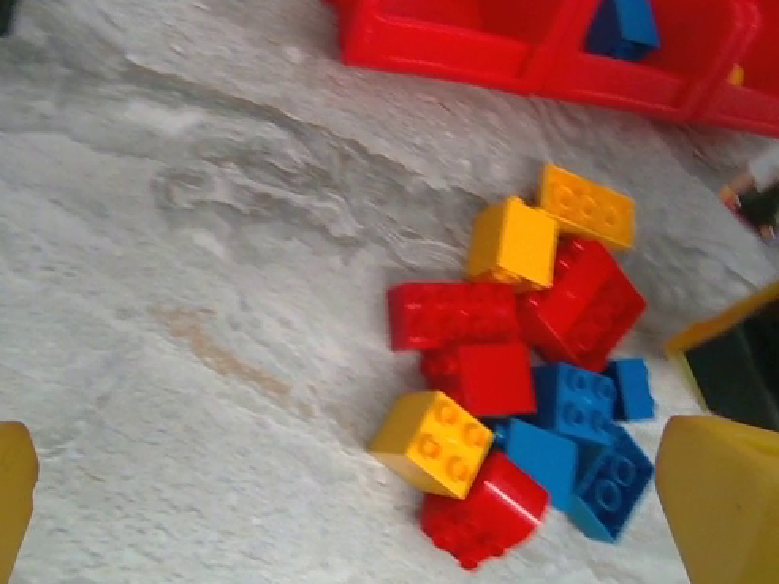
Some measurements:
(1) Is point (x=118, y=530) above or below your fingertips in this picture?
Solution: Point (x=118, y=530) appears below the fingertips in the picture.
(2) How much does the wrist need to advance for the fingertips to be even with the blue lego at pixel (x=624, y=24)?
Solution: 13.4 inches from the fingertips.
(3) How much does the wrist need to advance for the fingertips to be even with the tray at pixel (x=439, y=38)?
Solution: 10.2 inches from the fingertips.
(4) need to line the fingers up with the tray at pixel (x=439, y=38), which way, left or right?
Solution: Right, as far as I can tell.
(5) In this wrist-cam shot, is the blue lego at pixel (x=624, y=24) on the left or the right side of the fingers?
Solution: From what I can see, right.
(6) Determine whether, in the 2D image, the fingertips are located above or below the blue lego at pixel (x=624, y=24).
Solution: In the 2D image, the fingertips are below the blue lego at pixel (x=624, y=24).
